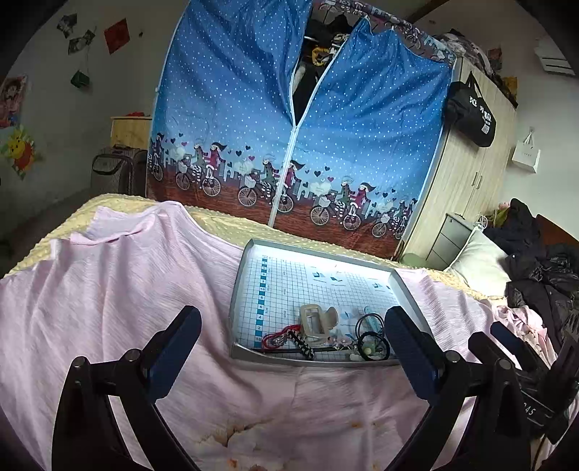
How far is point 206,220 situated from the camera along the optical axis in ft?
1.59

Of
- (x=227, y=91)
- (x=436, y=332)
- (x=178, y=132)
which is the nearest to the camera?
(x=436, y=332)

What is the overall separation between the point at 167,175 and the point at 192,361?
107.0 cm

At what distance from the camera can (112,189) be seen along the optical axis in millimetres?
885

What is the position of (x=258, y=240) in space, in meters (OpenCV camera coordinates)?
(-0.064, -0.007, 0.440)

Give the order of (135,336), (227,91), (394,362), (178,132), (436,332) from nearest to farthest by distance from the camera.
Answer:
(135,336)
(394,362)
(436,332)
(227,91)
(178,132)

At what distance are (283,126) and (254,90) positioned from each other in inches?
9.00

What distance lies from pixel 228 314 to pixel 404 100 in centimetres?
117.8

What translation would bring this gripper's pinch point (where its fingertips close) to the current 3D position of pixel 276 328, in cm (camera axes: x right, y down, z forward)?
(-2.0, 8.8, 17.7)

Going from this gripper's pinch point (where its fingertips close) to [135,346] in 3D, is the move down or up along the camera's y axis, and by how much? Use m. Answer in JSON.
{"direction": "down", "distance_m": 0.075}

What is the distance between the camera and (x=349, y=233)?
3.741ft

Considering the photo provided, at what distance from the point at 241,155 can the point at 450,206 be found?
4.134 ft

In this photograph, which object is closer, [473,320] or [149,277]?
[149,277]

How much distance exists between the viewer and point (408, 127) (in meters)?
0.88

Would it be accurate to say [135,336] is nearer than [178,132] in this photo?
Yes

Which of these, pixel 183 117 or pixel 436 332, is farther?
pixel 183 117

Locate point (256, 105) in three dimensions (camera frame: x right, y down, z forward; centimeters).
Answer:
(-15.7, -62.3, 85.6)

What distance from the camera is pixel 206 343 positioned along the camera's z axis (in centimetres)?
23.5

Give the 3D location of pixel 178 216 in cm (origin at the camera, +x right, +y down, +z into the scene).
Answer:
(-22.1, -5.4, 39.4)

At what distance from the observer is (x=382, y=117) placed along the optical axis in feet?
2.88

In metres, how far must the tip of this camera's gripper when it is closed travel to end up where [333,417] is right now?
0.18

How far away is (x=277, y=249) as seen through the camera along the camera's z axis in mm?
451

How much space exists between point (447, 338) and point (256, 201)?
3.163 ft

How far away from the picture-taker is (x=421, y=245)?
126.1 centimetres

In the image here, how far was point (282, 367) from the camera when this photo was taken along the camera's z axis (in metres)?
0.25

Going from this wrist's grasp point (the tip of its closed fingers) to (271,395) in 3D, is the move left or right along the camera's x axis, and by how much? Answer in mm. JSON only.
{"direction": "left", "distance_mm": 22}

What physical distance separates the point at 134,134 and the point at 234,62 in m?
0.78
